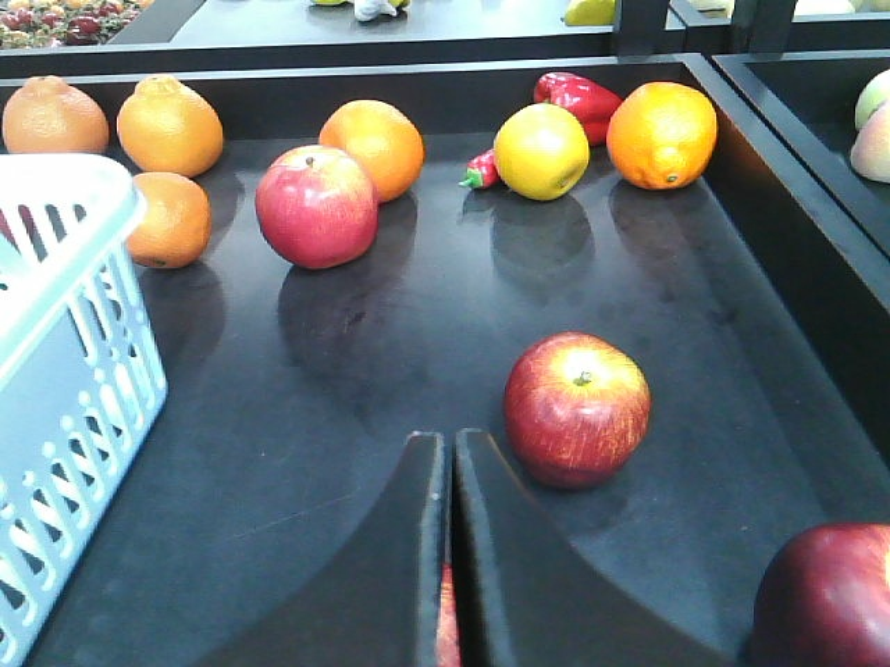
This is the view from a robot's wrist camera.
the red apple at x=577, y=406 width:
0.074 m.
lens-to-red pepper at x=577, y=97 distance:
0.696 m.
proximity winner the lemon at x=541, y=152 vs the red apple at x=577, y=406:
The red apple.
